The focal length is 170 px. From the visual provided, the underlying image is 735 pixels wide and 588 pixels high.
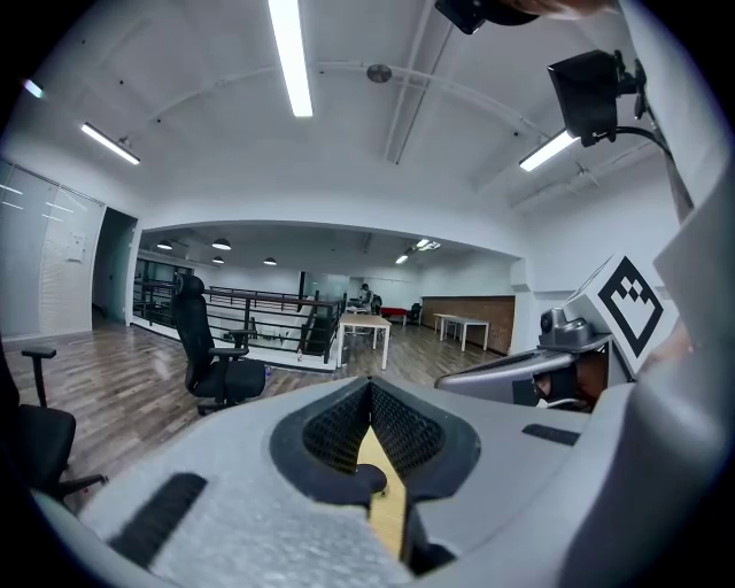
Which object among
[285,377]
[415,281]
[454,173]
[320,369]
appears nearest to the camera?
[285,377]

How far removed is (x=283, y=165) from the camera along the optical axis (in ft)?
7.610

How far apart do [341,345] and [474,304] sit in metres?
3.840

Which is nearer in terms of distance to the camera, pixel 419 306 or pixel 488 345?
pixel 488 345

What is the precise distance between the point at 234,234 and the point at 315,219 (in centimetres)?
336.8

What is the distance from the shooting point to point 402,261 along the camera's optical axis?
229.96 inches

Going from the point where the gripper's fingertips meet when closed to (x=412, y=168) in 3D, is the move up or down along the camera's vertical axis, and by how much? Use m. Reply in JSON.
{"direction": "up", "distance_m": 2.172}

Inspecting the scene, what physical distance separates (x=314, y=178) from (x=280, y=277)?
10.654ft

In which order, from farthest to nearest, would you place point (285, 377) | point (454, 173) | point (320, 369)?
point (454, 173) > point (320, 369) > point (285, 377)

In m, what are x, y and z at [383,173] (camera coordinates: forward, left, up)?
(2.508, -0.244, 1.935)

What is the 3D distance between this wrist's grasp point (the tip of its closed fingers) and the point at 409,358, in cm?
343.7

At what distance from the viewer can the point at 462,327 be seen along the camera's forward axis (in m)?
4.729

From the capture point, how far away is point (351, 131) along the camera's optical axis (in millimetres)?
2266

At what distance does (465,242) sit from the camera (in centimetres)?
267.5

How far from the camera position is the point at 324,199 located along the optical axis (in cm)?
246.1

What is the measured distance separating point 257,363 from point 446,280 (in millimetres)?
5736

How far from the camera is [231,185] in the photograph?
2.255 meters

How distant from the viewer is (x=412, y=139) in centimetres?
221.9

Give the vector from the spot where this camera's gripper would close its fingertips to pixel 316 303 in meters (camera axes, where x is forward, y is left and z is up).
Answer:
(2.315, 0.749, -0.113)

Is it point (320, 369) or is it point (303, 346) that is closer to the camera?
point (320, 369)

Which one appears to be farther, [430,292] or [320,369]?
[430,292]

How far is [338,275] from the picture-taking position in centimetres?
521.0

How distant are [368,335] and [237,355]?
4215 mm

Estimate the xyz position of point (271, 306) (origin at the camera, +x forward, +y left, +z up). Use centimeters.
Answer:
(308.2, 185.5, -26.8)

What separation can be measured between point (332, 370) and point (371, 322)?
96.8cm

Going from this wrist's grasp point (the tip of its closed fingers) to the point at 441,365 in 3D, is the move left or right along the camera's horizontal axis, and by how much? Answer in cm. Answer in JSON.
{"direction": "right", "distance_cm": 132.9}

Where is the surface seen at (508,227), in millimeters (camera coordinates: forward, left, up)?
(2755, -2759, 1268)
